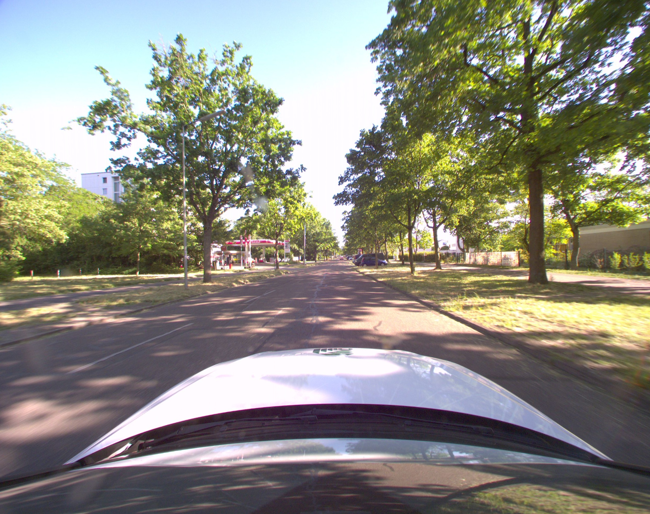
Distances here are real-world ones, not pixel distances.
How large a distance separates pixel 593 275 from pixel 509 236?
369 inches

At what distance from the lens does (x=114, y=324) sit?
6694mm

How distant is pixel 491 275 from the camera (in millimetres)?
15622

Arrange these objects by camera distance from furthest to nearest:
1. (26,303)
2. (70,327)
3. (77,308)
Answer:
1. (26,303)
2. (77,308)
3. (70,327)

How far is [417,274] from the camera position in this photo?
731 inches

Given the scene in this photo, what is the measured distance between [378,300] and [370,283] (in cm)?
537

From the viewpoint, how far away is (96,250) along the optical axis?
1287 inches

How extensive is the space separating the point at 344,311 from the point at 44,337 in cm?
738

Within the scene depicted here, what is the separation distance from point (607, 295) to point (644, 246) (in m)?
16.0

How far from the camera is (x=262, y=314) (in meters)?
6.65

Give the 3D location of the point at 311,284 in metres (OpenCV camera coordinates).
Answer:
(-1.02, 1.63, 13.67)

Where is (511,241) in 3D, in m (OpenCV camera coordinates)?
(16.64, -1.26, 22.19)

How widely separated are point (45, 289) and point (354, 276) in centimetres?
1839

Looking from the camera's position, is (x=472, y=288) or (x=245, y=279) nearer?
(x=472, y=288)

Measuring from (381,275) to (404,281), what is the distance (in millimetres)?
5055

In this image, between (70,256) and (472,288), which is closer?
(472,288)

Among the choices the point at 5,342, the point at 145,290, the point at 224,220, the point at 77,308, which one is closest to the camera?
the point at 5,342

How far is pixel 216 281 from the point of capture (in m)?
17.0

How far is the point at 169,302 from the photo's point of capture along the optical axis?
33.3 ft

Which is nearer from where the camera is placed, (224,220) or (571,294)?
(571,294)

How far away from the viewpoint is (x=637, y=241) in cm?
1894

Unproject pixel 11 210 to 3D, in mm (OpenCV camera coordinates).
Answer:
(-27033, -3777, 20700)

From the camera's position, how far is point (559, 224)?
19356 mm
